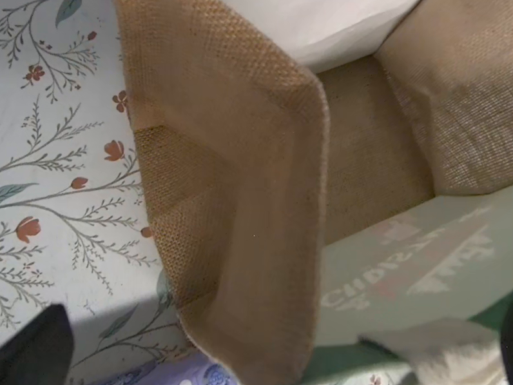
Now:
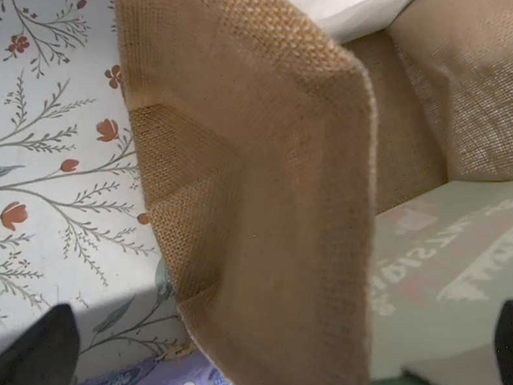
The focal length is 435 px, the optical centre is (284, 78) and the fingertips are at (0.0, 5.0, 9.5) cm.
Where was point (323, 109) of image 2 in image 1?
[292, 119]
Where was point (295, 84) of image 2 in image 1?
[268, 98]
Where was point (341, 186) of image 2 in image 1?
[302, 179]
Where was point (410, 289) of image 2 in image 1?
[385, 288]
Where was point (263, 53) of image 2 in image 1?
[241, 72]
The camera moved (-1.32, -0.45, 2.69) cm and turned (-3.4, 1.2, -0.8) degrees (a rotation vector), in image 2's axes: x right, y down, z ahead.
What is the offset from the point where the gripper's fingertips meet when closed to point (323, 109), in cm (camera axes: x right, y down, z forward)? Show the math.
In image 1: (292, 119)
Lens distortion: small
With the camera's turn undone = (292, 119) rotated by (3.4, -1.2, 0.8) degrees = (282, 93)
Parallax in x = 282 - 323 = -41 px
Pixels from centre = 282 - 284 = -2 px
Depth = (focal length * move right - pixels from centre * move ahead) / parallax = (435 * (-1.32) - (-2) * 2.69) / (-41) = (-574.2 - (-5.38)) / (-41) = -568.82 / (-41) = 13.9 cm
Right of the camera = (x - centre x) * depth / focal length = (323 - 284) * 13.9 / 435 = 1.2 cm
Down from the camera = (y - centre y) * depth / focal length = (109 - 78) * 13.9 / 435 = 1.0 cm
From the fingertips = (right, down, depth) - fingertips = (1.2, 1.0, 13.9) - (0.0, 5.0, 9.5) = (1.2, -4.0, 4.4) cm
Between the fingers? no
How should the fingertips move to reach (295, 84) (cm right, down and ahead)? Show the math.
In image 1: (268, 98)
Lens distortion: small
With the camera's turn undone = (268, 98) rotated by (3.4, -1.2, 0.8) degrees = (259, 72)
Parallax in x = 259 - 295 = -36 px
Pixels from centre = 259 - 284 = -25 px
Depth = (focal length * move right - pixels from centre * move ahead) / parallax = (435 * (-1.32) - (-25) * 2.69) / (-36) = (-574.2 - (-67.25)) / (-36) = -506.95 / (-36) = 14.1 cm
Right of the camera = (x - centre x) * depth / focal length = (295 - 284) * 14.1 / 435 = 0.4 cm
Down from the camera = (y - centre y) * depth / focal length = (84 - 78) * 14.1 / 435 = 0.2 cm
From the fingertips = (right, down, depth) - fingertips = (0.4, 0.2, 14.1) - (0.0, 5.0, 9.5) = (0.4, -4.8, 4.6) cm
Between the fingers? no
